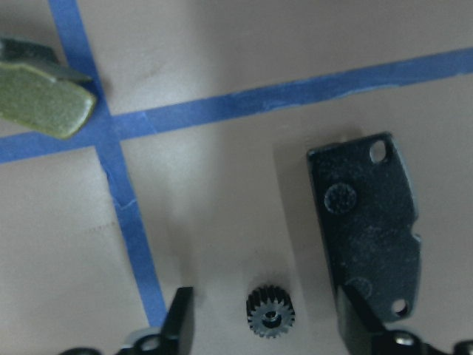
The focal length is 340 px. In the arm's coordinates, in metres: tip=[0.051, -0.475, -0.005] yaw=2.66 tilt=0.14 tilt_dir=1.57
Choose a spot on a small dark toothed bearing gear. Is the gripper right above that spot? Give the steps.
Small dark toothed bearing gear: pixel (270, 310)
Spot straight below the gripper: (265, 301)
Gap right in the picture: about 0.002 m
Gap up in the picture: about 0.000 m
Picture right, in the arm's axes = (cos(yaw), sin(yaw)) = (cos(2.66), sin(2.66)) = (-0.886, 0.463)
Picture up, in the arm's axes = (-sin(yaw), cos(yaw)) = (-0.463, -0.886)
Move = gap right * picture right + gap up * picture up = 0.002 * (-0.886, 0.463) + 0.000 * (-0.463, -0.886) = (-0.002, 0.001) m
Target = tip + move = (0.051, -0.475) + (-0.002, 0.001) = (0.049, -0.474) m
Length of the move = sqrt((-0.002)^2 + 0.001^2) = 0.002 m
Lined up (within 0.02 m)? 0.002 < 0.02, so yes
